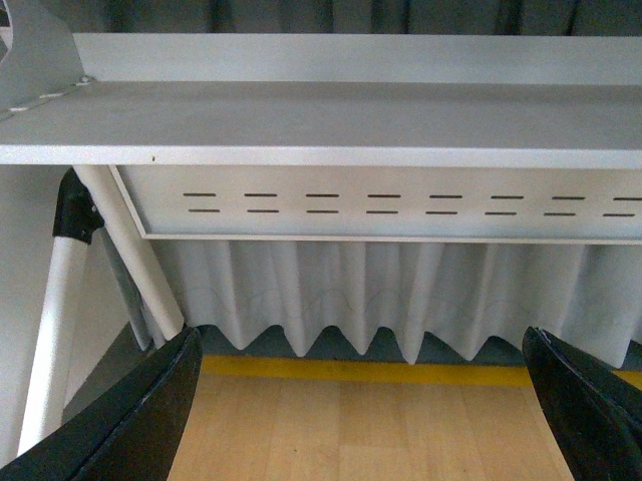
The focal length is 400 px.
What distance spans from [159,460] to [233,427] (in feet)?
2.265

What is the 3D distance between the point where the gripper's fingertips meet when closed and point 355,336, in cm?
66.1

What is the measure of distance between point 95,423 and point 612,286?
0.794m

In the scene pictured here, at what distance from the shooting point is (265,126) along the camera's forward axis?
0.405 m

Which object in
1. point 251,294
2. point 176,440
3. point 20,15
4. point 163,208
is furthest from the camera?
point 251,294

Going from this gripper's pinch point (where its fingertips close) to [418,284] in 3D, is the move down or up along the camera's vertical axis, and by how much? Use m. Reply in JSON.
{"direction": "down", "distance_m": 0.043}

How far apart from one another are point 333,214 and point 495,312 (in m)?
0.402

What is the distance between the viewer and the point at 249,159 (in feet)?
1.201

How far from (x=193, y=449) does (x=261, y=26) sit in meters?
0.662

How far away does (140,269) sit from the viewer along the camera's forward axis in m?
0.617

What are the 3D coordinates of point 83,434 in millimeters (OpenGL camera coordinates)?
(-39, -31, -65)

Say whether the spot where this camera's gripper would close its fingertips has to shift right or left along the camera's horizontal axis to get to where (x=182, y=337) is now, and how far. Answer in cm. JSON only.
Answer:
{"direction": "left", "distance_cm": 4.1}

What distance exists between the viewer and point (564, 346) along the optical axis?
0.087m

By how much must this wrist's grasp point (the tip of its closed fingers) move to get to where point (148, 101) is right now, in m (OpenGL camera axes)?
(-0.210, 0.191, -0.364)

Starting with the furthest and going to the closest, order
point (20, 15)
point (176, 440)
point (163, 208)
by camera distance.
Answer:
point (163, 208)
point (20, 15)
point (176, 440)

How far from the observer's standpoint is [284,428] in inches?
27.61

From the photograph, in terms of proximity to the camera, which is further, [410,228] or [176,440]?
[410,228]

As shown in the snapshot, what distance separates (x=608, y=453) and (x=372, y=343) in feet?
2.502

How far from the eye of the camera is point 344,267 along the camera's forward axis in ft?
2.345

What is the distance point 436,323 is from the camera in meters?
0.799

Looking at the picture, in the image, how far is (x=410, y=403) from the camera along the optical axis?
742 mm

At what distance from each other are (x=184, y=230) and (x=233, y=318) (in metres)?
0.247

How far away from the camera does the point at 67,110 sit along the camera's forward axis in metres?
0.441

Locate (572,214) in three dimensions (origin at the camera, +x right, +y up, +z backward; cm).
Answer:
(37.8, 4.7, -59.6)

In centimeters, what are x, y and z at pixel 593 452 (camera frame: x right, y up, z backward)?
(5.2, -4.0, -7.6)

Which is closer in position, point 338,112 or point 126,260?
point 338,112

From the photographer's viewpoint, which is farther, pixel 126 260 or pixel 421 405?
pixel 421 405
